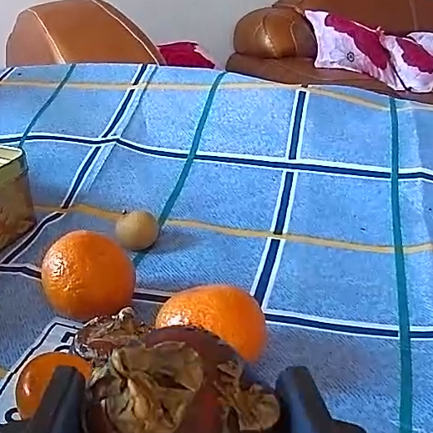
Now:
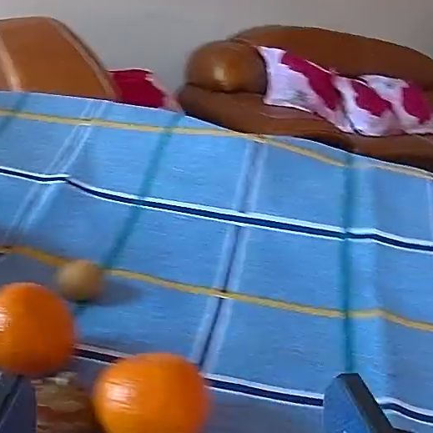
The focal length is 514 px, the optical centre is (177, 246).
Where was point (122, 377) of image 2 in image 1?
[180, 307]
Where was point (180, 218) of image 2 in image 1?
[231, 168]
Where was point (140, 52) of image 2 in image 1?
[185, 24]
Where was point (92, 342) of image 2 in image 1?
[151, 286]
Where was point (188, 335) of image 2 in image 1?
[244, 275]
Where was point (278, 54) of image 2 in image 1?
[323, 17]
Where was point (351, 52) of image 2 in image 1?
[396, 11]
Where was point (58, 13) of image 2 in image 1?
out of view
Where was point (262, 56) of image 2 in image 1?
[307, 20]
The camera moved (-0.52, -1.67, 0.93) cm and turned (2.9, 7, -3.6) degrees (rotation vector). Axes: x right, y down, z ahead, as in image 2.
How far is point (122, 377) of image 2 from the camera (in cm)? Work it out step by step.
Match in image 1: (180, 307)
Lens distortion: small
Corrected for the turn = (180, 307) rotated by (-2.9, -7, 3.6) degrees = (112, 332)
Shift in y = 332 - 377 = -45 px
Pixels from centre = 332 - 246 = 86 px
Depth = (focal length · move down - pixels from centre · move ahead) / shift = (514 · (-1.67) - 86 · 0.93) / (-45) = (-858.38 - 79.98) / (-45) = -938.36 / (-45) = 20.9 cm
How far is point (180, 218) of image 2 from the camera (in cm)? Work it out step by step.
Match in image 1: (231, 168)
Lens distortion: small
Corrected for the turn = (231, 168) rotated by (-2.9, -7, 3.6) degrees = (172, 196)
Shift in y = 196 - 218 = -22 px
Pixels from centre = 196 - 246 = -50 px
Depth = (focal length · move down - pixels from centre · move ahead) / shift = (514 · (-1.67) - (-50) · 0.93) / (-22) = (-858.38 - (-46.5)) / (-22) = -811.88 / (-22) = 36.9 cm
